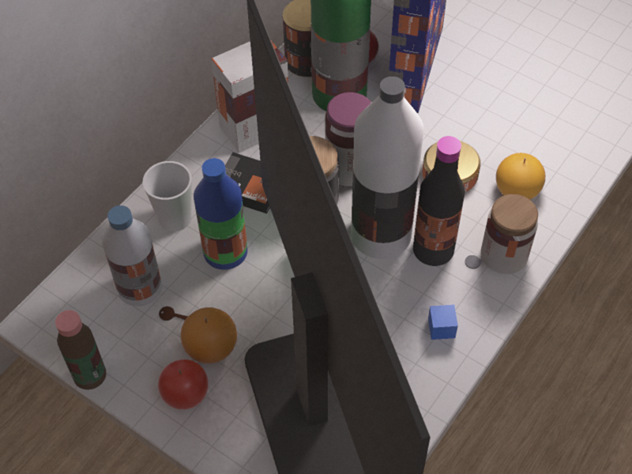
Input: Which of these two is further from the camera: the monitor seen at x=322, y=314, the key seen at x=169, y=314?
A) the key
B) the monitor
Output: A) the key
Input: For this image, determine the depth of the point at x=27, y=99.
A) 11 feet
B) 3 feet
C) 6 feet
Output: C) 6 feet
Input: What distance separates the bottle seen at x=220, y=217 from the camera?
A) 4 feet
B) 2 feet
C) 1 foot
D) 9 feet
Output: A) 4 feet
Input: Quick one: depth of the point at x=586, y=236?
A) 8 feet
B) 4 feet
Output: A) 8 feet
